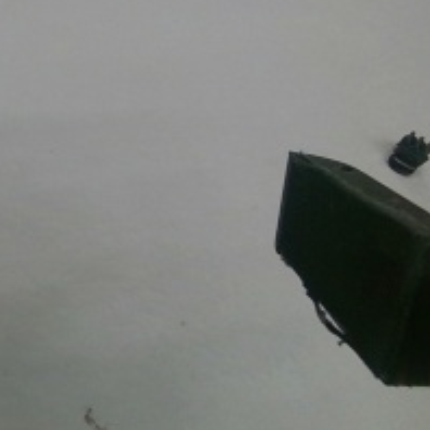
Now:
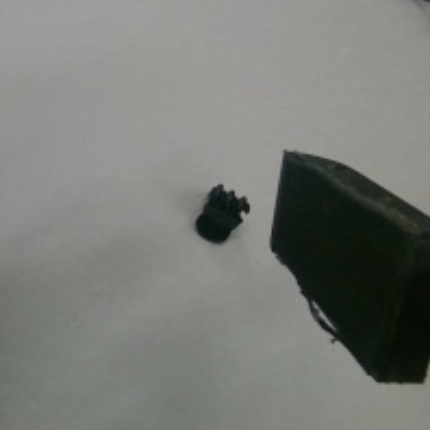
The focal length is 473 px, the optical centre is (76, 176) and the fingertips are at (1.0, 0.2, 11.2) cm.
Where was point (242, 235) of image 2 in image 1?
[424, 174]
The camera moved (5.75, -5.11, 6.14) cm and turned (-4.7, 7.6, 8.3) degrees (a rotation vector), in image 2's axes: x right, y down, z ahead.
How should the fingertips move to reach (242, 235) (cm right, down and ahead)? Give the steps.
Match in image 1: (424, 174)
Lens distortion: small
Without the rotation = (424, 174) rotated by (4.7, -7.6, -8.3) degrees = (332, 95)
Parallax in y = 95 - 235 = -140 px
Pixels from centre = 95 - 176 = -81 px
Depth = (focal length * move down - pixels from centre * move ahead) / parallax = (473 * (-5.11) - (-81) * 6.14) / (-140) = (-2417.03 - (-497.34)) / (-140) = -1919.69 / (-140) = 13.7 cm
Right of the camera = (x - centre x) * depth / focal length = (242 - 76) * 13.7 / 473 = 4.8 cm
Down from the camera = (y - centre y) * depth / focal length = (235 - 176) * 13.7 / 473 = 1.7 cm
From the fingertips = (right, down, depth) - fingertips = (4.8, 1.7, 13.7) - (1.0, 0.2, 11.2) = (3.8, 1.5, 2.5) cm
Between the fingers? no
